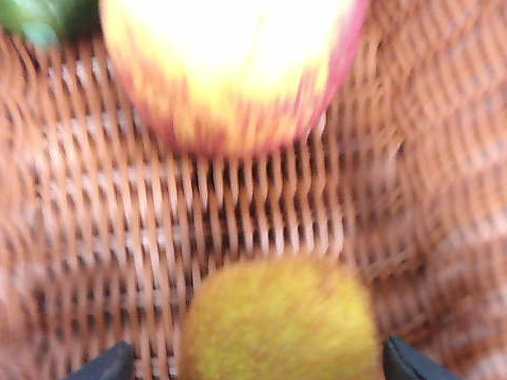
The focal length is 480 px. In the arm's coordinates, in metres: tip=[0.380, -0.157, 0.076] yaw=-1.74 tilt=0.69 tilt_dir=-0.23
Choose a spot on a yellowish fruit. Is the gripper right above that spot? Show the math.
Yellowish fruit: pixel (272, 375)
Going straight down, the gripper lands at: (263, 353)
Error right in the picture ≈ 0.001 m
Error up in the picture ≈ -0.006 m
Picture right, in the arm's axes = (cos(yaw), sin(yaw)) = (cos(-1.74), sin(-1.74)) = (-0.168, -0.986)
Picture up, in the arm's axes = (-sin(yaw), cos(yaw)) = (0.986, -0.168)
Move = error right × picture right + error up × picture up = 0.001 × (-0.168, -0.986) + (-0.006) × (0.986, -0.168) = (-0.006, 0.000) m
Goal = tip + move = (0.380, -0.157) + (-0.006, 0.000) = (0.374, -0.157) m
Distance to move = √((-0.006)² + 0.000²) = 0.006 m
Lined up (within 0.02 m)? 0.006 < 0.02, so yes
